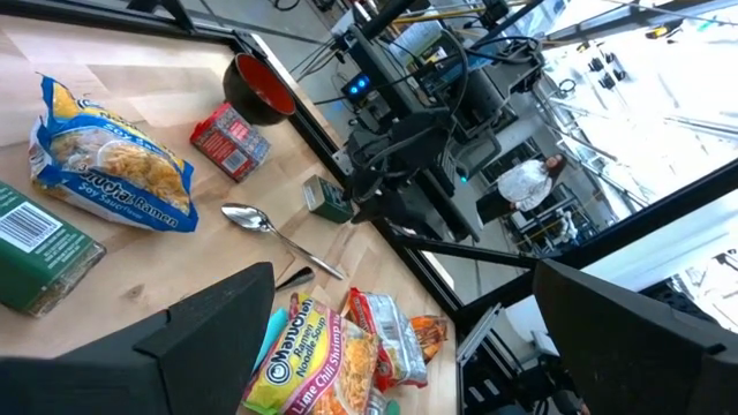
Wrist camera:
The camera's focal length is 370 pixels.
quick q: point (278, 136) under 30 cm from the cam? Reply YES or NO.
NO

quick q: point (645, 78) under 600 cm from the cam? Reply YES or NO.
YES

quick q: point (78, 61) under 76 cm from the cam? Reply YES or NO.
YES

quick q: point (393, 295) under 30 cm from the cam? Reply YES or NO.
NO

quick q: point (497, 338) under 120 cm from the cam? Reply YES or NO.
YES

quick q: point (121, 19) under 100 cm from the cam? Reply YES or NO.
YES

